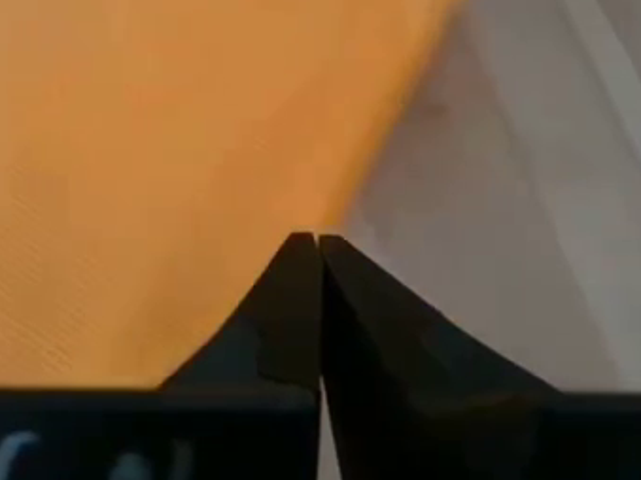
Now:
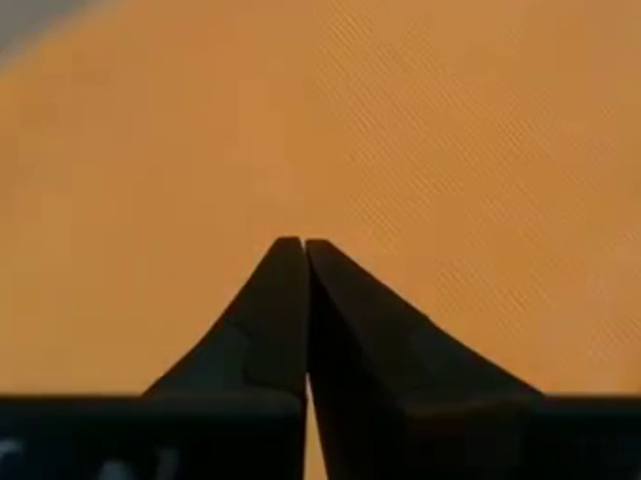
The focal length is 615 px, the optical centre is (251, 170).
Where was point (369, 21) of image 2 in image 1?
[197, 148]
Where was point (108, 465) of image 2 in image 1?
on the gripper
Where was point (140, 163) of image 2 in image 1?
out of view
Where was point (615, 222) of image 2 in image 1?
hidden
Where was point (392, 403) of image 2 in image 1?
on the gripper
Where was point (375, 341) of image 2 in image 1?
on the gripper
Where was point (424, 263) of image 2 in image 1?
out of view
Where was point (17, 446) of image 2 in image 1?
on the gripper
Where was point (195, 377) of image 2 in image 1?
on the gripper
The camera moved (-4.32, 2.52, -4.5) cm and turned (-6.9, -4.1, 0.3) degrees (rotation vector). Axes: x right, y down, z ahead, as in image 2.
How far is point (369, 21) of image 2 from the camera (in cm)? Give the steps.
Match in image 1: (197, 148)
Lens distortion: small
Corrected for the turn = (197, 148) rotated by (6.9, 4.1, -0.3) degrees = (241, 74)
Parallax in x = 241 - 369 = -128 px
Pixels from centre = 241 - 251 = -10 px
Depth = (focal length * move right - pixels from centre * move ahead) / parallax = (615 * (-4.32) - (-10) * (-4.5)) / (-128) = (-2656.8 - 45) / (-128) = -2701.8 / (-128) = 21.1 cm
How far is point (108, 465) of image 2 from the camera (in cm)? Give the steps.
Match in image 1: it moves with the camera, so can't triangulate
Estimated depth ~ 3.6 cm
